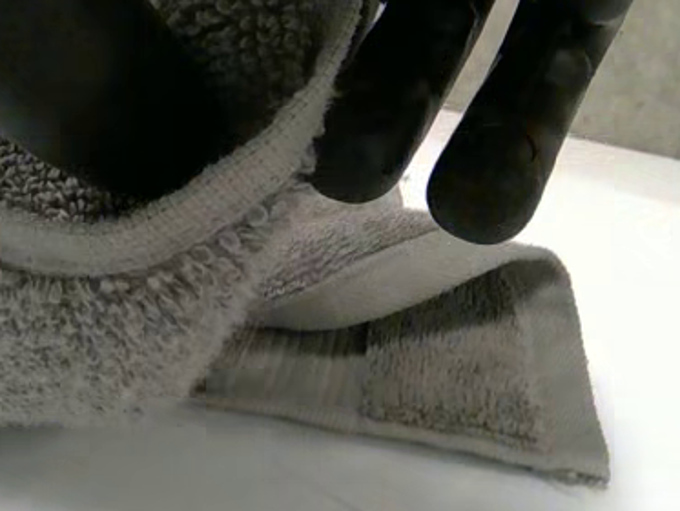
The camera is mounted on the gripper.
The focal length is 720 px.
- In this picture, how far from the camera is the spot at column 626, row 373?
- Its depth is about 25.4 centimeters.
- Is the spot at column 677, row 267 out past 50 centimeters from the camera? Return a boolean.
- false
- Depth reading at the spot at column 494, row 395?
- Around 21.6 centimeters.
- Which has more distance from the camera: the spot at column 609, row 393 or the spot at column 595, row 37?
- The more distant is the spot at column 609, row 393.
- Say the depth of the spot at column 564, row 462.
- It's roughly 19.7 centimeters from the lens.
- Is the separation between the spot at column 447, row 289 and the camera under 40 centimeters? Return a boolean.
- true
